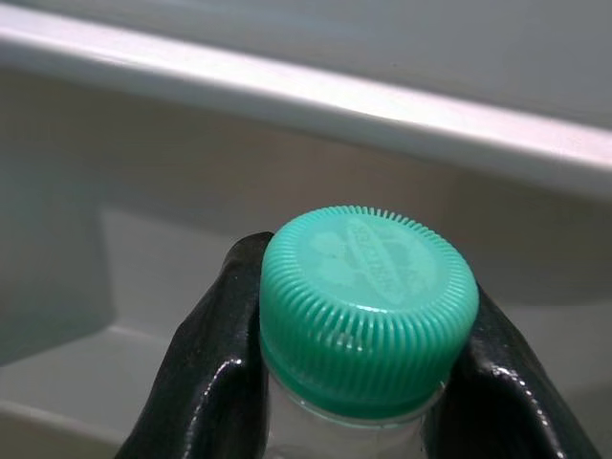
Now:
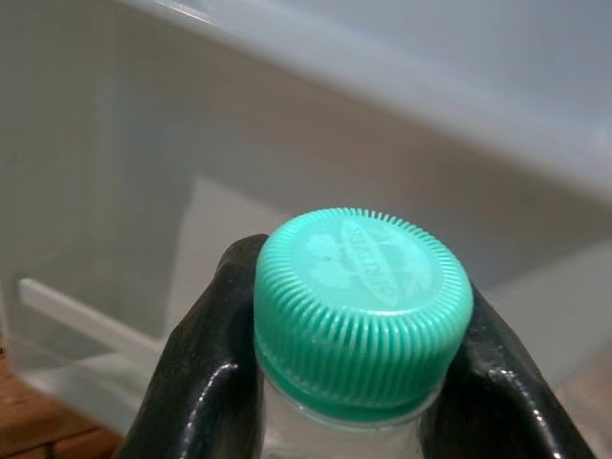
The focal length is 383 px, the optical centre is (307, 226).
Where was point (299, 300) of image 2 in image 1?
moved
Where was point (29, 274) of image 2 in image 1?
out of view
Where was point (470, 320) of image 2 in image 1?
on the gripper
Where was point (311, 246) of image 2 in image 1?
moved
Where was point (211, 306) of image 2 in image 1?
on the gripper
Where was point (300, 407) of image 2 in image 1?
moved
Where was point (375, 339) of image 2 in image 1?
moved
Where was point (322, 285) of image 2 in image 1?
moved
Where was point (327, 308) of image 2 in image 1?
moved
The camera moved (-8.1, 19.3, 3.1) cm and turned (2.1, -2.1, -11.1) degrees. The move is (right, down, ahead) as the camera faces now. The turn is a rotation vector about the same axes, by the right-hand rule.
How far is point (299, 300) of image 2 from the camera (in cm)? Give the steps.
In image 1: it moved, so can't triangulate
Estimated depth ~ 5.6 cm
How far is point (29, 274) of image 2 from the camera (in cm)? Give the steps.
In image 1: out of view, so can't triangulate
Estimated depth ~ 26.8 cm
